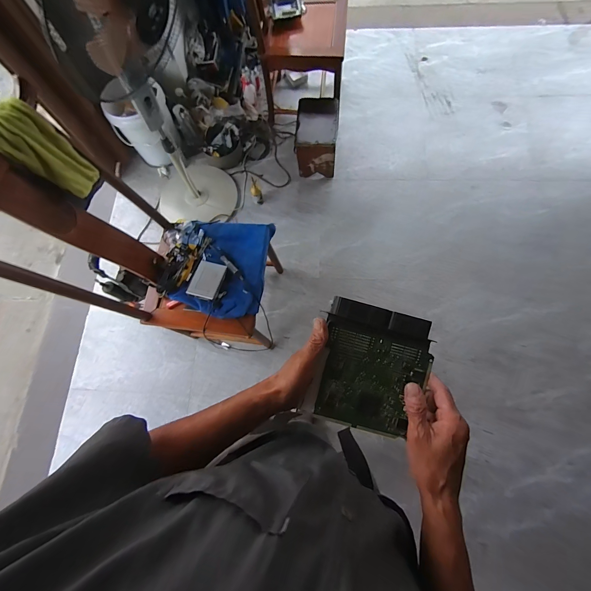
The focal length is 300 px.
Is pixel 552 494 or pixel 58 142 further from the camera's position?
pixel 552 494

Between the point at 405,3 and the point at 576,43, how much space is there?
1014 mm

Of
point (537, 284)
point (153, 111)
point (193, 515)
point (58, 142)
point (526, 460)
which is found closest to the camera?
point (193, 515)

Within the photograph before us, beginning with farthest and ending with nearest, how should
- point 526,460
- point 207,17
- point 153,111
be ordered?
point 207,17 > point 526,460 > point 153,111

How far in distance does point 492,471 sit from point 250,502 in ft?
4.68

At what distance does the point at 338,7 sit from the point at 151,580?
6.423 ft

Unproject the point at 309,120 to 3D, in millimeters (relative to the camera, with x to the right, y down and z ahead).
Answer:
(67, -851, 1454)

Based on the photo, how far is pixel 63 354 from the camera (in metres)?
1.42

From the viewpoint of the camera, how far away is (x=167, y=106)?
4.961ft

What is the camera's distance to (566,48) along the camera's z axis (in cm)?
170.5

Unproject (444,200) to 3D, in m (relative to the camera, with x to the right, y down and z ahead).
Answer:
(0.790, -0.504, 1.593)

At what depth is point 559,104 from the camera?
63.01 inches

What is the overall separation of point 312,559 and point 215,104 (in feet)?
6.38

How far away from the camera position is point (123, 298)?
131.4 cm

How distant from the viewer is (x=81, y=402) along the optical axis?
1351 mm

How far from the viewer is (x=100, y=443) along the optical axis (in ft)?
1.00

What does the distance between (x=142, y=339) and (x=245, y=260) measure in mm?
715

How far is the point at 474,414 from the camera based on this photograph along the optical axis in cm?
131.4

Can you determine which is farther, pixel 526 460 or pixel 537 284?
pixel 537 284

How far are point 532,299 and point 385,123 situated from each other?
3.895 feet

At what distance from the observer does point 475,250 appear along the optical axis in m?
1.51

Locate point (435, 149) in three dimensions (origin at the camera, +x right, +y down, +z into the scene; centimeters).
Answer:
(77.3, -80.5, 165.5)
